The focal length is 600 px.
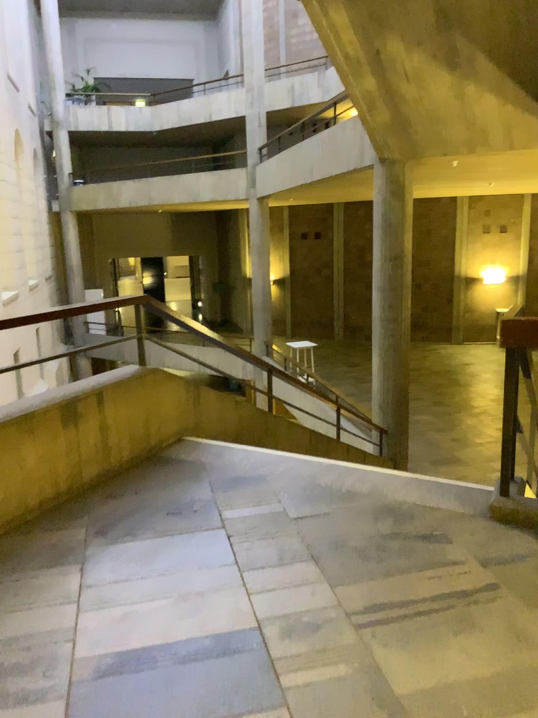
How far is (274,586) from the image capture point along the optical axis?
7.34 feet

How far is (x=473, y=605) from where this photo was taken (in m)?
2.08

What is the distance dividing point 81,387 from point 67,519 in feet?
2.28

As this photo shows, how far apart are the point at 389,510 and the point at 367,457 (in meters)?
0.77

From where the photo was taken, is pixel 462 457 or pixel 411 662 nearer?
pixel 411 662

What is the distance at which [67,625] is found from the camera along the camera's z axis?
6.68ft

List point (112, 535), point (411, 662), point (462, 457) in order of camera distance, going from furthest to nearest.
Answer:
point (462, 457) → point (112, 535) → point (411, 662)

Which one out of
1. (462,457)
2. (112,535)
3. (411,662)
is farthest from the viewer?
(462,457)

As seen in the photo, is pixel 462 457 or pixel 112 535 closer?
pixel 112 535

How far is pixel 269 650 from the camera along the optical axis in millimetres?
1894

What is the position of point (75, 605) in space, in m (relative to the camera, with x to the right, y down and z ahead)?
(-0.69, 0.91, 2.14)

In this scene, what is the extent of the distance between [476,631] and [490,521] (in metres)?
0.80

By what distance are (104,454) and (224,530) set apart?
943 mm

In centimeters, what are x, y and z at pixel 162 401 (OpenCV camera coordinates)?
(-65, 31, 369)

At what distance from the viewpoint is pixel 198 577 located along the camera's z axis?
230 cm

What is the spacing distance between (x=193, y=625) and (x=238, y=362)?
9.29 feet

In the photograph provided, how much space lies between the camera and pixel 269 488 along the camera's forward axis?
10.2 ft

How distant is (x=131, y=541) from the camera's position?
258 cm

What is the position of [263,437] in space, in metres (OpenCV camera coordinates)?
(-0.03, 0.58, 4.02)

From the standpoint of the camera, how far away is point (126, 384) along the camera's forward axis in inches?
135

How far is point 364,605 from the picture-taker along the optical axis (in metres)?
2.09

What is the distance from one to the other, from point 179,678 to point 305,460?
1.79 metres
